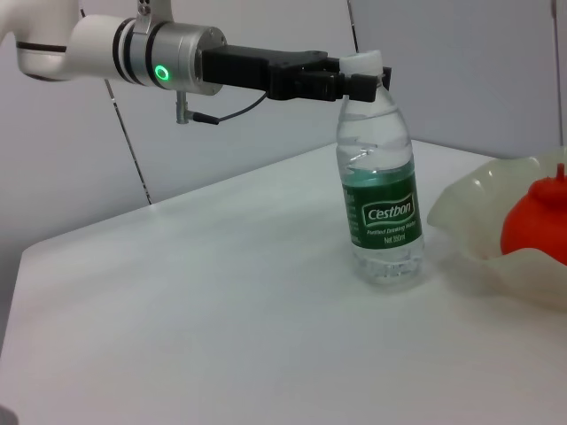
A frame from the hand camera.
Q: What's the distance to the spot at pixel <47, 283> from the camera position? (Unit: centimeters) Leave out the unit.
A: 64.6
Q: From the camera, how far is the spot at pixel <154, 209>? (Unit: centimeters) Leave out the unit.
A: 83.1
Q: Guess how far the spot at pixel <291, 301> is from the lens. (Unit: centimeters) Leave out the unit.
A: 47.3
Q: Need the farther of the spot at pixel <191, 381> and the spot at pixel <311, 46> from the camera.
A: spot at pixel <311, 46>
